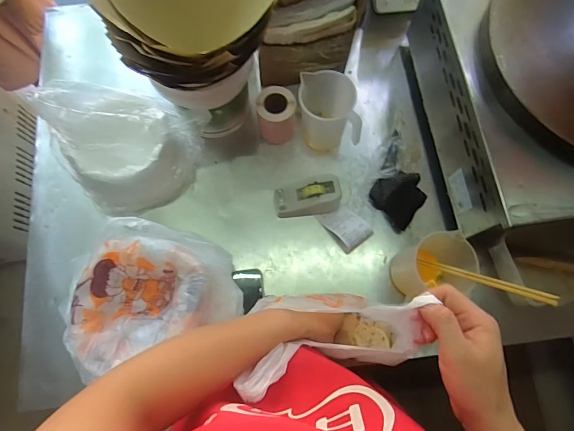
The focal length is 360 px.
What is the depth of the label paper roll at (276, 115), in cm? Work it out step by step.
Opposite edges: (276, 85), (276, 144)
Physical size ≈ 10.7 cm
Size in pixels = 144 − 85 = 59 px
Distance = focal length × physical size ÷ size in pixels = 360 × 10.7 ÷ 59 = 65.3 cm
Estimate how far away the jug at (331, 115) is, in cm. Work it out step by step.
Opposite edges: (328, 70), (328, 151)
Physical size ≈ 14.4 cm
Size in pixels = 151 − 70 = 81 px
Distance = focal length × physical size ÷ size in pixels = 360 × 14.4 ÷ 81 = 64.0 cm
